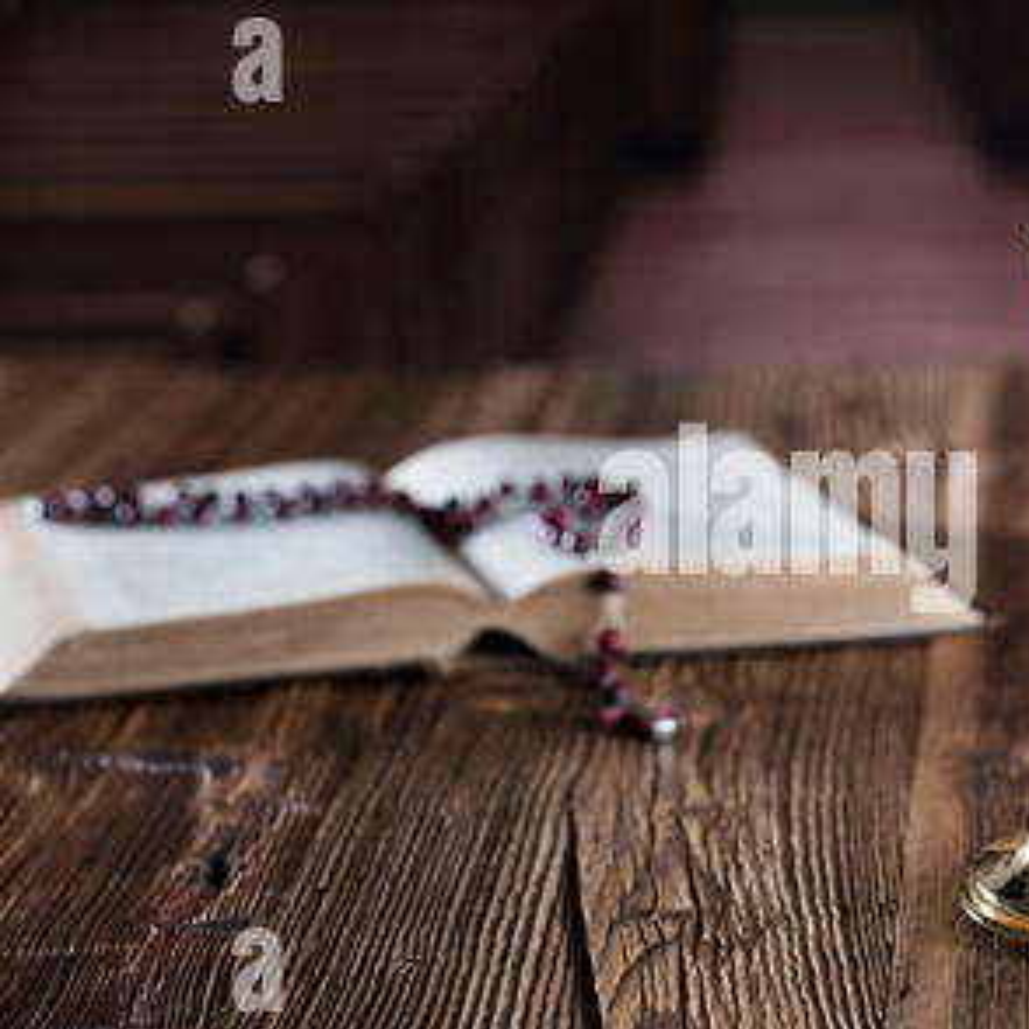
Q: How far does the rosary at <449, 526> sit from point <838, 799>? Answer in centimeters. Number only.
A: 27.1
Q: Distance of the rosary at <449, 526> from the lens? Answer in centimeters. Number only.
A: 138.6
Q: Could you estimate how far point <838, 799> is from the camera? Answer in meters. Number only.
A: 1.168
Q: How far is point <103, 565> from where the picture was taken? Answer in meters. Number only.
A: 1.333
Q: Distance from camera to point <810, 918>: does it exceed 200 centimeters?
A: Nope
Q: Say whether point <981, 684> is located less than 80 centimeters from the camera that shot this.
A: Nope
